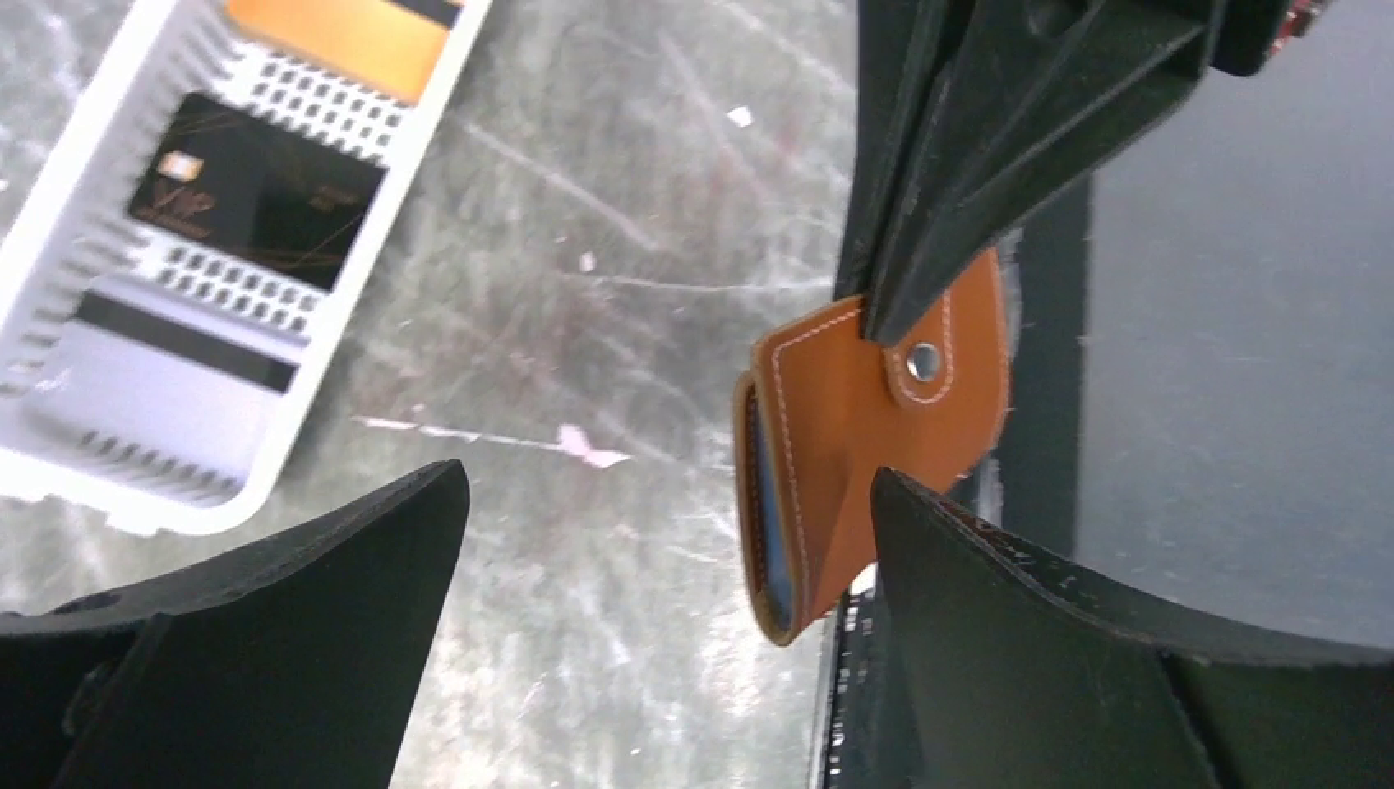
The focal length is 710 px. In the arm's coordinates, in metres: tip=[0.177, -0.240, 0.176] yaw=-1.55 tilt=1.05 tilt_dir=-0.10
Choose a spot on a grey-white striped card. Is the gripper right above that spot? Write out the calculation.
Grey-white striped card: pixel (158, 372)
Going straight down, the gripper lands at: (604, 492)
Offset right in the picture ≈ -0.171 m
Offset up in the picture ≈ 0.042 m
Picture right, in the arm's axes = (cos(yaw), sin(yaw)) = (cos(-1.55), sin(-1.55)) = (0.021, -1.000)
Picture up, in the arm's axes = (-sin(yaw), cos(yaw)) = (1.000, 0.021)
Move = offset right · picture right + offset up · picture up = -0.171 · (0.021, -1.000) + 0.042 · (1.000, 0.021) = (0.038, 0.172) m
Goal = tip + move = (0.177, -0.240) + (0.038, 0.172) = (0.215, -0.068) m
Length of the move = √(0.038² + 0.172²) = 0.176 m
Lined up (within 0.02 m)? 0.176 ≥ 0.02, so no
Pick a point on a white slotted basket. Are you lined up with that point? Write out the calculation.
White slotted basket: pixel (148, 493)
Going straight down, the gripper lands at: (604, 492)
Offset right in the picture ≈ -0.158 m
Offset up in the picture ≈ -0.005 m
Picture right, in the arm's axes = (cos(yaw), sin(yaw)) = (cos(-1.55), sin(-1.55)) = (0.021, -1.000)
Picture up, in the arm's axes = (-sin(yaw), cos(yaw)) = (1.000, 0.021)
Move = offset right · picture right + offset up · picture up = -0.158 · (0.021, -1.000) + (-0.005) · (1.000, 0.021) = (-0.008, 0.158) m
Goal = tip + move = (0.177, -0.240) + (-0.008, 0.158) = (0.169, -0.082) m
Length of the move = √((-0.008)² + 0.158²) = 0.158 m
Lined up (within 0.02 m)? 0.158 ≥ 0.02, so no
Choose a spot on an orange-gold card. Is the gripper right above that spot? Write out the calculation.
Orange-gold card: pixel (352, 33)
Going straight down, the gripper lands at: (604, 492)
Offset right in the picture ≈ -0.113 m
Offset up in the picture ≈ 0.186 m
Picture right, in the arm's axes = (cos(yaw), sin(yaw)) = (cos(-1.55), sin(-1.55)) = (0.021, -1.000)
Picture up, in the arm's axes = (-sin(yaw), cos(yaw)) = (1.000, 0.021)
Move = offset right · picture right + offset up · picture up = -0.113 · (0.021, -1.000) + 0.186 · (1.000, 0.021) = (0.184, 0.117) m
Goal = tip + move = (0.177, -0.240) + (0.184, 0.117) = (0.361, -0.123) m
Length of the move = √(0.184² + 0.117²) = 0.218 m
Lined up (within 0.02 m)? 0.218 ≥ 0.02, so no
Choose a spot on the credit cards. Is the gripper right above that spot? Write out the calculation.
Credit cards: pixel (253, 189)
Going straight down, the gripper lands at: (604, 492)
Offset right in the picture ≈ -0.145 m
Offset up in the picture ≈ 0.116 m
Picture right, in the arm's axes = (cos(yaw), sin(yaw)) = (cos(-1.55), sin(-1.55)) = (0.021, -1.000)
Picture up, in the arm's axes = (-sin(yaw), cos(yaw)) = (1.000, 0.021)
Move = offset right · picture right + offset up · picture up = -0.145 · (0.021, -1.000) + 0.116 · (1.000, 0.021) = (0.113, 0.147) m
Goal = tip + move = (0.177, -0.240) + (0.113, 0.147) = (0.290, -0.093) m
Length of the move = √(0.113² + 0.147²) = 0.185 m
Lined up (within 0.02 m)? 0.185 ≥ 0.02, so no
